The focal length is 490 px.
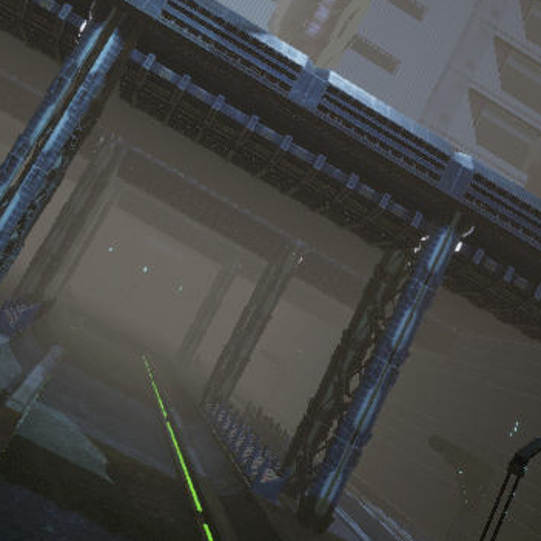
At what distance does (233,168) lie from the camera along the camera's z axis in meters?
25.5

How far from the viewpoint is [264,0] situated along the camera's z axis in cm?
4334

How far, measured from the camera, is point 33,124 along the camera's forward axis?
14.3m

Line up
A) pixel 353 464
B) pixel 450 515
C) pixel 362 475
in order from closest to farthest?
pixel 353 464
pixel 450 515
pixel 362 475

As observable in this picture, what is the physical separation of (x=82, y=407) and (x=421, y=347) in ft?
84.6

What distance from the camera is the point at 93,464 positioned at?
576 inches

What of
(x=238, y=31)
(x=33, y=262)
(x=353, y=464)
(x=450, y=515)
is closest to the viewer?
(x=238, y=31)

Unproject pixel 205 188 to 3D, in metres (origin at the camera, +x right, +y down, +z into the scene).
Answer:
(-4.40, -5.41, 31.89)

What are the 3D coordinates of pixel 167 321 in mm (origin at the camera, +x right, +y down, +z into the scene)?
(-15994, 7607, 73722)

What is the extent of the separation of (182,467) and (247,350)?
13476 mm

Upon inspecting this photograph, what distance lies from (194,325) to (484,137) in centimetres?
3297

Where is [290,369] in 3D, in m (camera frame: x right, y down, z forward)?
(1.72, 10.84, 57.15)

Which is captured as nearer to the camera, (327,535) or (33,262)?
(327,535)

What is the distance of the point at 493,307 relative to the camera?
21.2 m

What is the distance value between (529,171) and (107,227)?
52697mm

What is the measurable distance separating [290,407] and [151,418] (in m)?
30.4

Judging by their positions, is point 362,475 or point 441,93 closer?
point 362,475

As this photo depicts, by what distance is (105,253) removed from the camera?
2787 inches

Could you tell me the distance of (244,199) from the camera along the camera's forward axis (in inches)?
1187

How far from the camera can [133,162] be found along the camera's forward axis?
29.7 m

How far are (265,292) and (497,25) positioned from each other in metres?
37.6

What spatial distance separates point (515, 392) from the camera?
1199 inches

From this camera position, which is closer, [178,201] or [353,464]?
[353,464]
